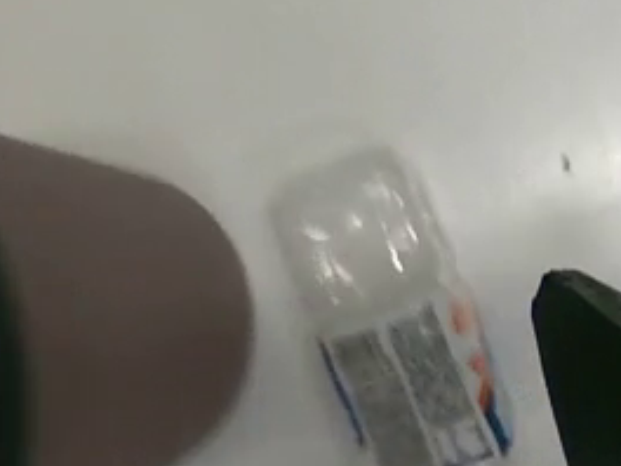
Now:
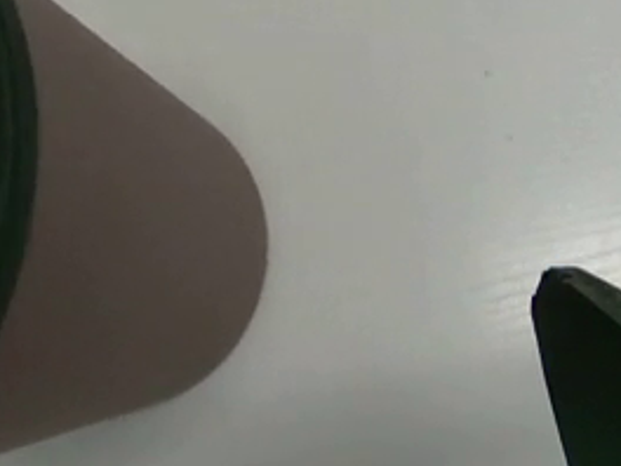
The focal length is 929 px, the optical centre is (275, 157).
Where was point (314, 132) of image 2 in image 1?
[272, 200]
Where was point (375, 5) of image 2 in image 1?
[313, 66]
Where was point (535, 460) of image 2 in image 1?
out of view
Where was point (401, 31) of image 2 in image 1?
[342, 89]
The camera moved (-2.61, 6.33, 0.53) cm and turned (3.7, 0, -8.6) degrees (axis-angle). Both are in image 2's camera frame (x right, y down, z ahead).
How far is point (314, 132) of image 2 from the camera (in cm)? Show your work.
Match in image 1: (272, 200)
Lens distortion: small
Corrected for the turn = (272, 200) rotated by (-3.7, 0, 8.6) degrees = (261, 259)
Disparity in y = 259 - 132 = 127 px
Pixels from centre = 259 - 157 = 102 px
Depth = (focal length × move down - pixels from centre × move ahead) / disparity = (929 × 6.33 - 102 × 0.53) / 127 = (5880.57 - 54.06) / 127 = 5826.51 / 127 = 45.9 cm
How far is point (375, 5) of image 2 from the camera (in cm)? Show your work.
Match in image 1: (313, 66)
Lens distortion: small
Corrected for the turn = (313, 66) rotated by (-3.7, 0, 8.6) degrees = (321, 133)
Disparity in y = 133 - 5 = 128 px
Pixels from centre = 133 - 157 = -24 px
Depth = (focal length × move down - pixels from centre × move ahead) / disparity = (929 × 6.33 - (-24) × 0.53) / 128 = (5880.57 - (-12.72)) / 128 = 5893.29 / 128 = 46.0 cm
